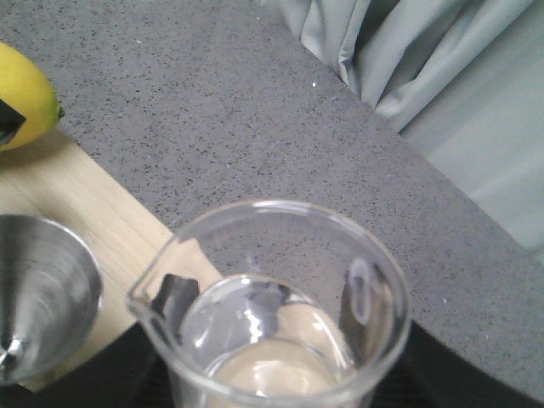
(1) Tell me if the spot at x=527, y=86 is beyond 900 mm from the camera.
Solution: no
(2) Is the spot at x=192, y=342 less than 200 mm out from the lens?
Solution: yes
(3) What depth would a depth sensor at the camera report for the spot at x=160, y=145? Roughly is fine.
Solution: 334 mm
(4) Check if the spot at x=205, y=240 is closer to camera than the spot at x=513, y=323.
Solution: yes
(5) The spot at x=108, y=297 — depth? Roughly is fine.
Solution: 238 mm
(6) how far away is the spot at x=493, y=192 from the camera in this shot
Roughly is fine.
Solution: 489 mm
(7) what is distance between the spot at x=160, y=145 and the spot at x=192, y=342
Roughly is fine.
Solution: 251 mm
